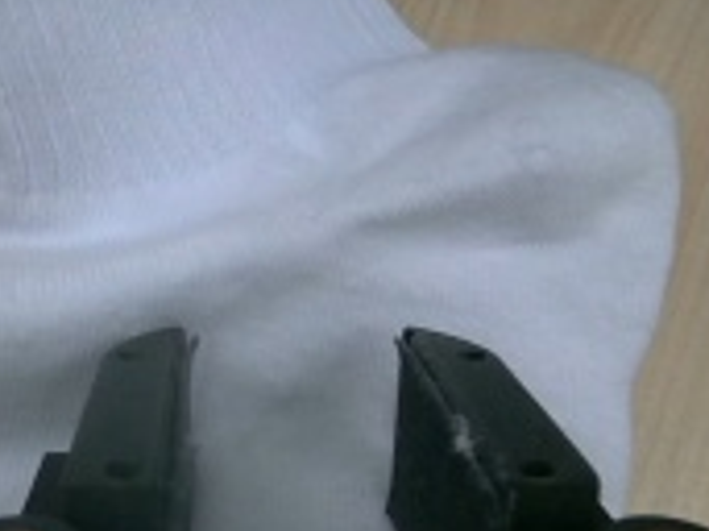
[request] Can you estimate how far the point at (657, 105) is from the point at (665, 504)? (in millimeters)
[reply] 58 mm
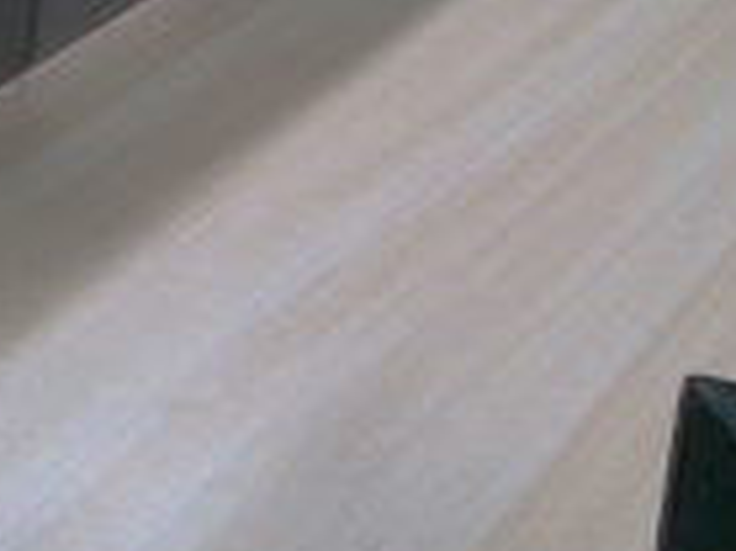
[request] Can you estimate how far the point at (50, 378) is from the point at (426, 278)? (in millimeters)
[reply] 57 mm
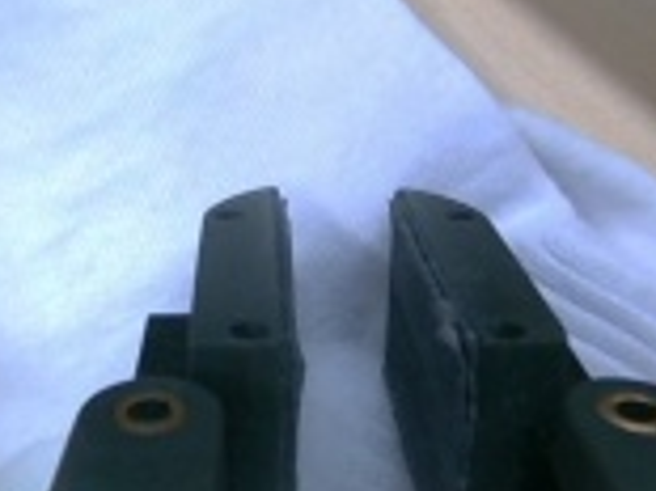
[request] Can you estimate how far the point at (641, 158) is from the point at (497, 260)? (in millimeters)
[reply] 58 mm
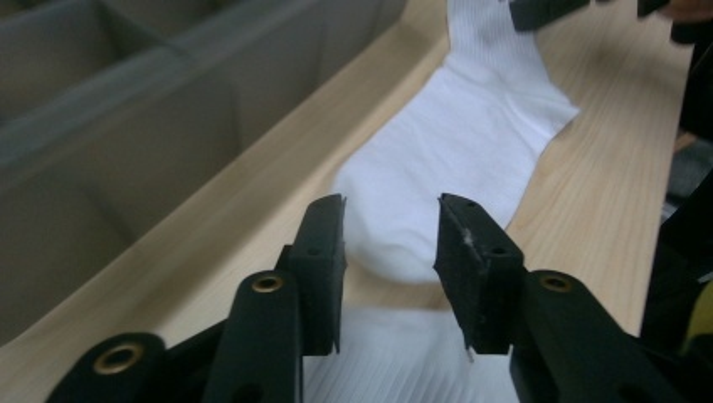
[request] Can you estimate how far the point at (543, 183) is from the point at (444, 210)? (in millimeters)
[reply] 146 mm
